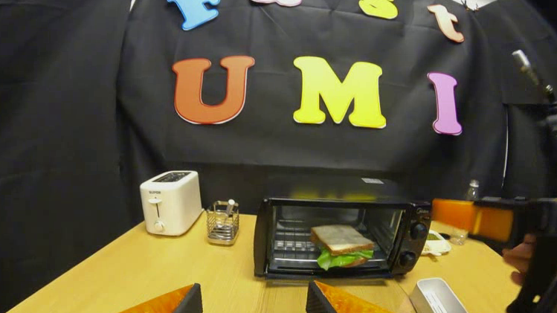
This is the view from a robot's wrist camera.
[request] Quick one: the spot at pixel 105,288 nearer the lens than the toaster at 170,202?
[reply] yes
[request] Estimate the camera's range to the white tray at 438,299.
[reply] The camera is 28.1 cm from the white tray at 438,299.
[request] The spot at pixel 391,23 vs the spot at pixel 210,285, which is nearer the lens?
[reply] It looks like the spot at pixel 210,285 is nearer.
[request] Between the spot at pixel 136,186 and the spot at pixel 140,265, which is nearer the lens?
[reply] Closer: the spot at pixel 140,265
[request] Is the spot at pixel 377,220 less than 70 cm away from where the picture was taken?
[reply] yes
